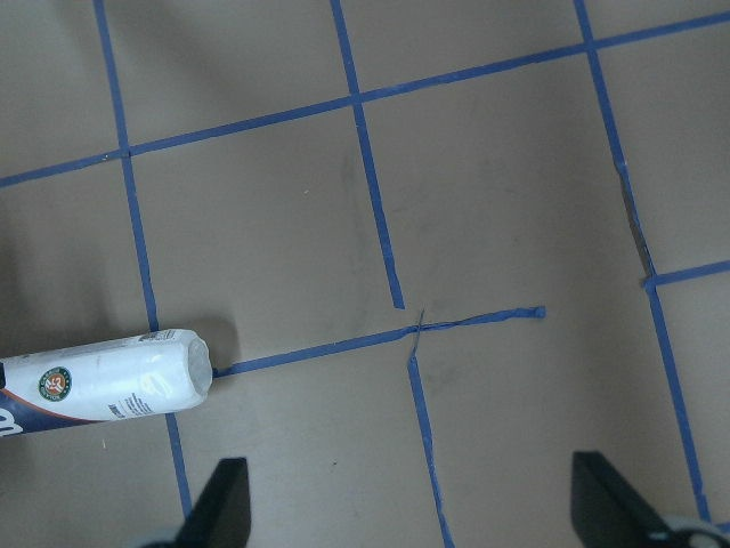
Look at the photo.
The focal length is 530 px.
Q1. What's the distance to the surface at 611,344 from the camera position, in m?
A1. 0.503 metres

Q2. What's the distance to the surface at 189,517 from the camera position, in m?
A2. 0.114 metres

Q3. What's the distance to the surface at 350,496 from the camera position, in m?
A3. 0.509 metres

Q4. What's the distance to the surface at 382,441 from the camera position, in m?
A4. 0.510 metres

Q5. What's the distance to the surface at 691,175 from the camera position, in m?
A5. 0.507 metres

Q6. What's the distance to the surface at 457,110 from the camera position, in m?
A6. 0.524 metres

